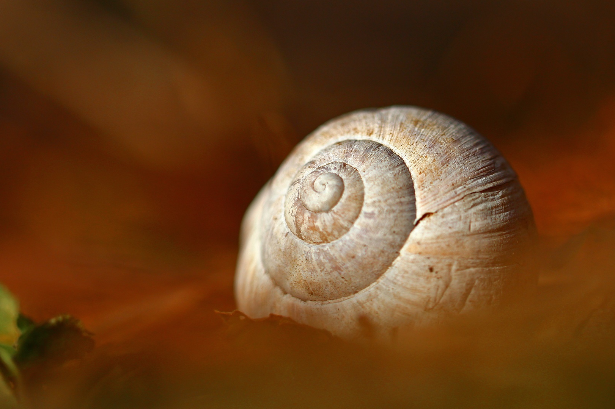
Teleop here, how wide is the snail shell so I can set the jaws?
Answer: Roughly 35 mm.
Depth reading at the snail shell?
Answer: Roughly 68 mm.
